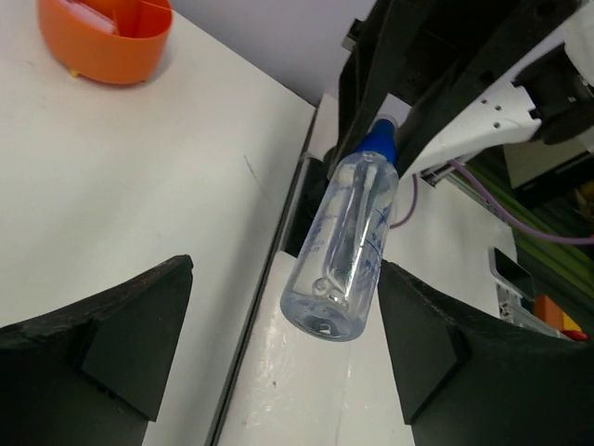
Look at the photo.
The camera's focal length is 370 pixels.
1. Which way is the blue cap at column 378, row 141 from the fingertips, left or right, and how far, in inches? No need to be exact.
It comes to 2 in to the right.
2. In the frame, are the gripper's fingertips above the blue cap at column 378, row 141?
No.
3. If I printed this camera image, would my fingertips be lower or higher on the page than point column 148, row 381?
In the camera image, the fingertips appear higher than point column 148, row 381.
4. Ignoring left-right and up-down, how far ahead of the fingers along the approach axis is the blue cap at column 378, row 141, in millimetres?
About 74 mm, forward only.
